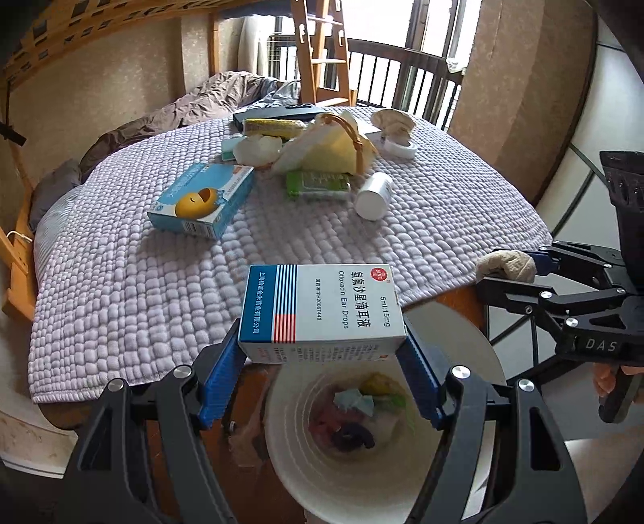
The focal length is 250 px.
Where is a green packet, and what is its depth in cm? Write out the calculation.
Location: (316, 184)
Edges: (285, 183), (350, 186)
Size in the image = sqrt((350 - 285)**2 + (186 - 183)**2) = 65 px
Physical size ~ 6.2 cm
Distance from the camera = focal length * physical size / size in the image = 250 * 6.2 / 65 = 23.8 cm
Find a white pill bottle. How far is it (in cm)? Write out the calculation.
Location: (374, 196)
Edges: (358, 190), (390, 201)
Size in the image = sqrt((390 - 358)**2 + (201 - 190)**2) = 34 px
Physical size ~ 2.9 cm
Distance from the camera = focal length * physical size / size in the image = 250 * 2.9 / 34 = 21.3 cm
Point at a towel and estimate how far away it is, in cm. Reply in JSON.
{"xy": [507, 266], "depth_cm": 12.0}
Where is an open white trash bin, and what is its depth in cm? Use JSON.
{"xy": [298, 476], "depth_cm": 17.4}
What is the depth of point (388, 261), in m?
0.20
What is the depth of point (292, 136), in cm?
25.2
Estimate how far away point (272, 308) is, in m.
0.10
